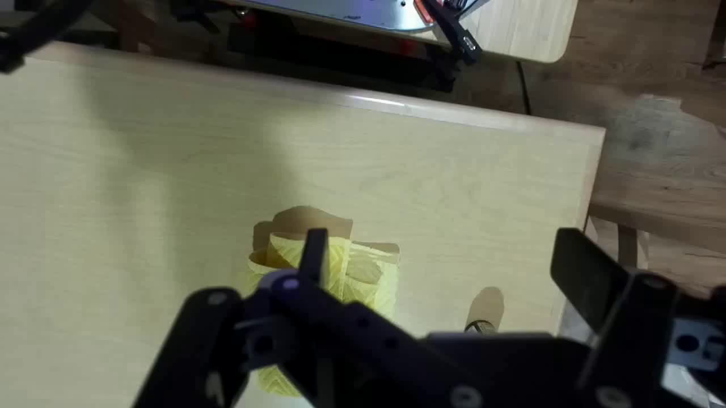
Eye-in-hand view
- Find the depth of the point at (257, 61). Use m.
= 1.196
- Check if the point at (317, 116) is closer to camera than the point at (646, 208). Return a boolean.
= True
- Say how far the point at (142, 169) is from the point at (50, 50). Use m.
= 0.180
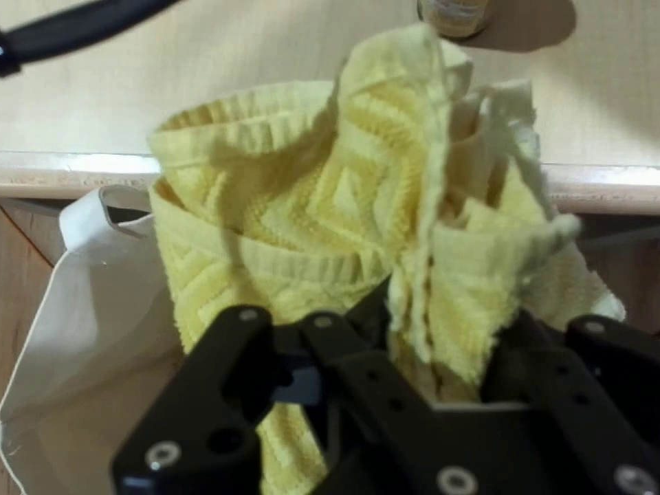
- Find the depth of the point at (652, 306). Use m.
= 1.043
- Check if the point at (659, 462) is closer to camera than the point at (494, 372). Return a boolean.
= True
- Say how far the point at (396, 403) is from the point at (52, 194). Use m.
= 0.307
